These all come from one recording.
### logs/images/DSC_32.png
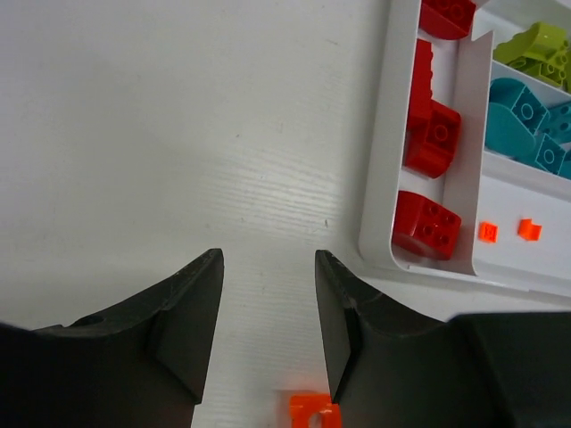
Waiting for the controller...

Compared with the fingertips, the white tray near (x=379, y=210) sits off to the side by 7.3cm right.
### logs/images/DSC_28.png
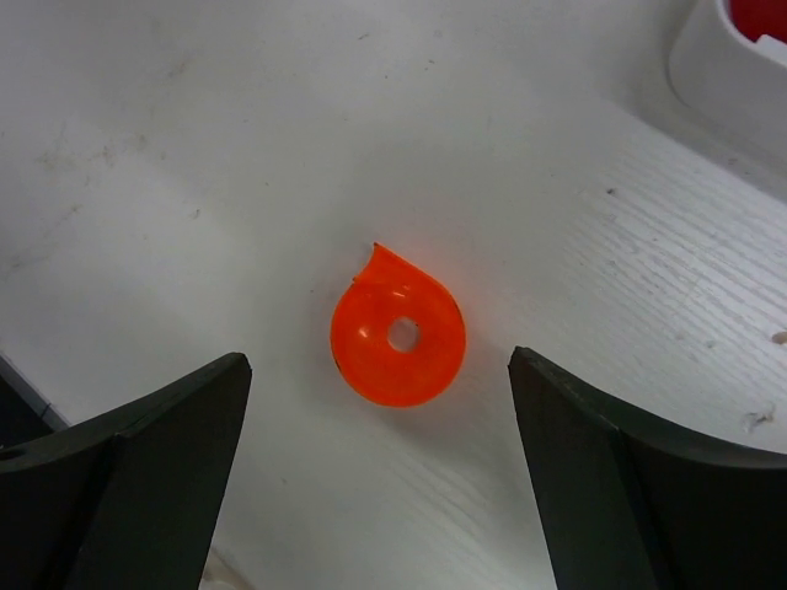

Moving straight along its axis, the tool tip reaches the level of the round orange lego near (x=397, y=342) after 2.1cm.
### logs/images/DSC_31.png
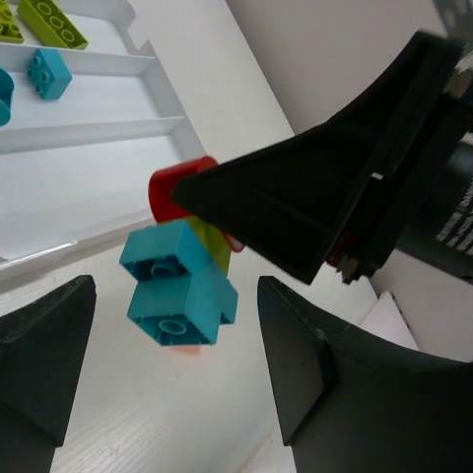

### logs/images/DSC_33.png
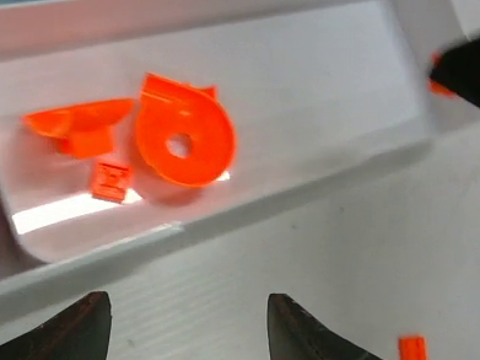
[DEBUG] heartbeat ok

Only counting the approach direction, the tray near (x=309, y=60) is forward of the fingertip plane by 17.3cm.
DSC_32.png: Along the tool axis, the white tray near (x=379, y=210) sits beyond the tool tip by 8.2cm.
